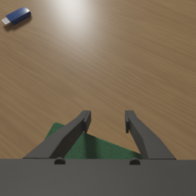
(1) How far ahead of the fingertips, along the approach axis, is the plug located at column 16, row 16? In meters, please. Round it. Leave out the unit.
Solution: 0.14
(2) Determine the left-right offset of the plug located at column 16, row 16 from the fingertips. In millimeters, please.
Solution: left 147
